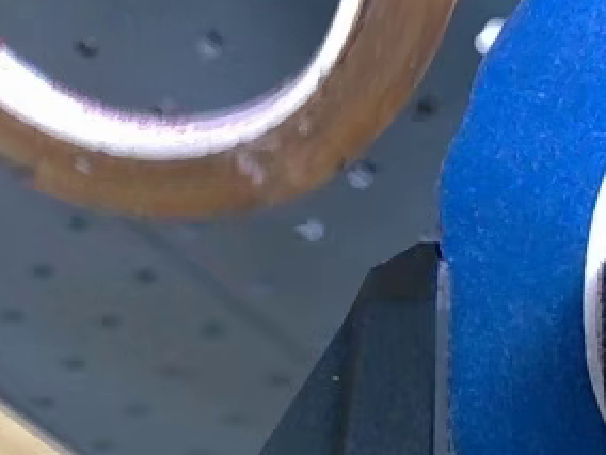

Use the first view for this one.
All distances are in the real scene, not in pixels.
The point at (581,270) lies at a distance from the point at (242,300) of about 0.15 m.
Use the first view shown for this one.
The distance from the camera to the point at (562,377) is 0.09 m.
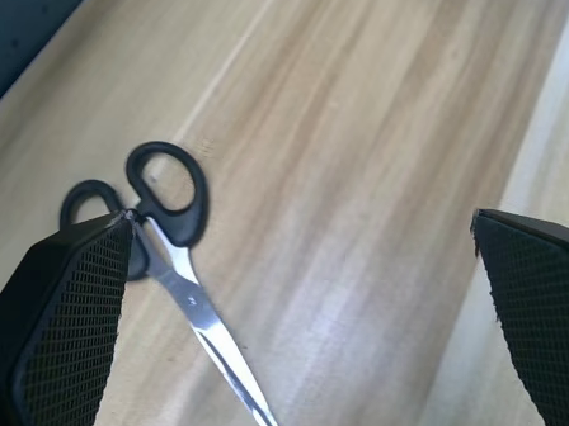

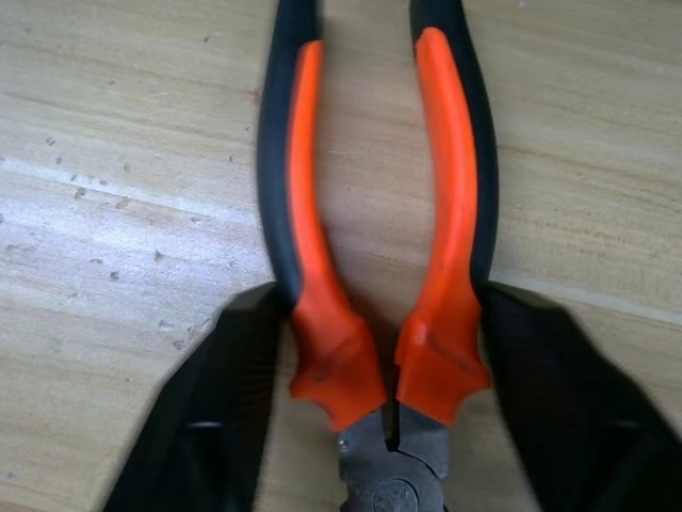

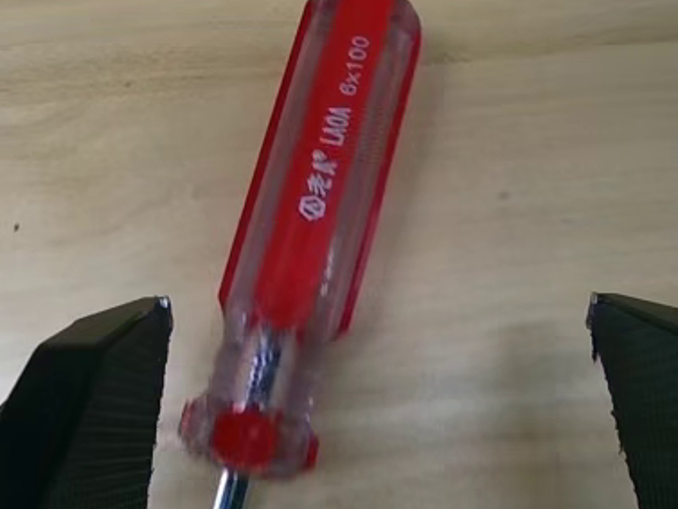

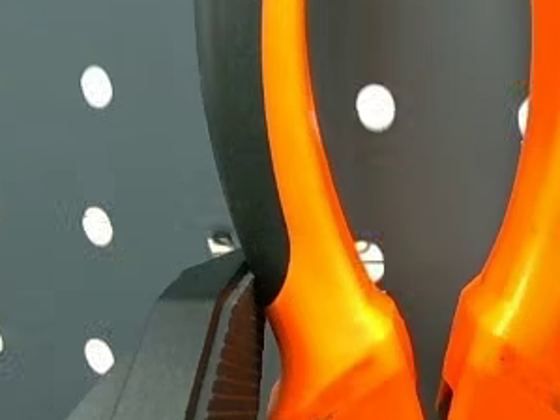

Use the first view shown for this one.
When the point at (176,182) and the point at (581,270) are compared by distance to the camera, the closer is the point at (581,270).
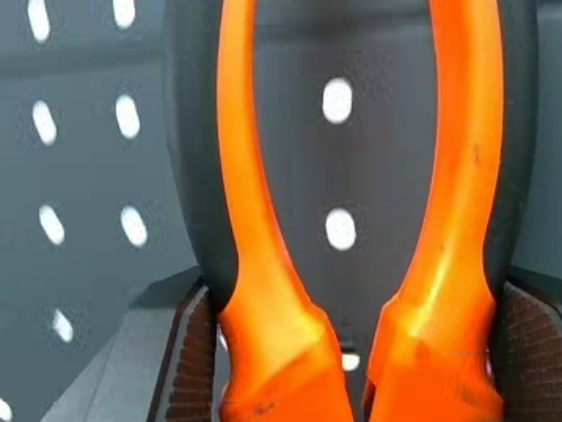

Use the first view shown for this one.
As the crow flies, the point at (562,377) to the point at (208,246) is 0.14 m.
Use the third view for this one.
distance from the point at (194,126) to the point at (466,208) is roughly 0.07 m
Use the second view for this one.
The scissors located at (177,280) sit 0.20 m from the camera.
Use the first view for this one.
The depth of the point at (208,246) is 0.23 m.
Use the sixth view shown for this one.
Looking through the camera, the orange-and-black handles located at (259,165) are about 0.08 m away.
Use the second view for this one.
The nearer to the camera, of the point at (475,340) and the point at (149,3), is the point at (475,340).
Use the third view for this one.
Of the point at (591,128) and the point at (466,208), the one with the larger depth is the point at (591,128).
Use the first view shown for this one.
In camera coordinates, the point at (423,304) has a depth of 0.08 m.
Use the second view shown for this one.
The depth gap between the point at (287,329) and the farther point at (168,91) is 0.04 m.
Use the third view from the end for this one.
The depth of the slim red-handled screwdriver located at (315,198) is 0.12 m.
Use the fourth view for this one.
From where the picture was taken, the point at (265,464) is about 0.11 m away.
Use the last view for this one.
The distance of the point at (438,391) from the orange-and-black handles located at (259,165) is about 0.04 m.
